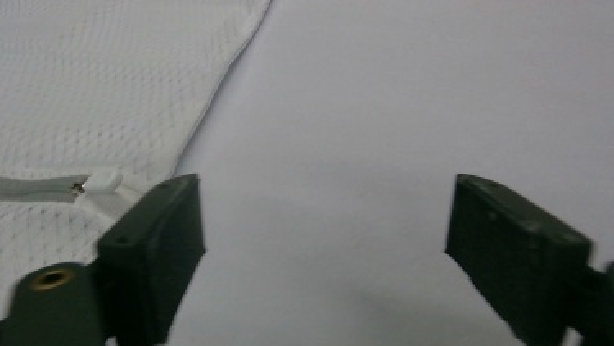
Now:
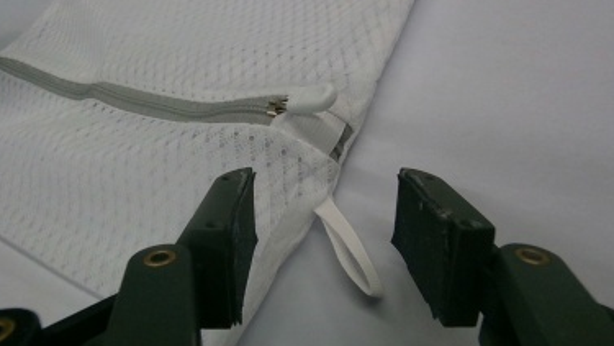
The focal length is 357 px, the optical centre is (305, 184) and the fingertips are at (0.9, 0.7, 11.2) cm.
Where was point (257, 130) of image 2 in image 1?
[62, 208]
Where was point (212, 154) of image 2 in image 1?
[17, 233]
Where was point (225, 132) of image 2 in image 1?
[32, 211]
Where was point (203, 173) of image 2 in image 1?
[9, 251]
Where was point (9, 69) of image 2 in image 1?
out of view
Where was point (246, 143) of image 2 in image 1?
[52, 220]
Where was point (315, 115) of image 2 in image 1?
[114, 192]
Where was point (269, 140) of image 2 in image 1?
[72, 216]
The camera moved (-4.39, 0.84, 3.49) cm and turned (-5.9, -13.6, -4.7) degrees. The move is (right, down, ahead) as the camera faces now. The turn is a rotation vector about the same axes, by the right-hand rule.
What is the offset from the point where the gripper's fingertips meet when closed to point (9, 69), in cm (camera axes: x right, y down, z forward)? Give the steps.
Same point in image 1: out of view, so can't triangulate
Depth by eye ≈ 24.1 cm
Right of the camera ≈ -20.2 cm
Down from the camera ≈ -7.9 cm
From the fingertips = (right, down, depth) - fingertips = (-20.2, -7.9, 24.1) - (0.9, 0.7, 11.2) = (-21.1, -8.6, 12.9) cm
Would the fingertips close on that exact spot? no
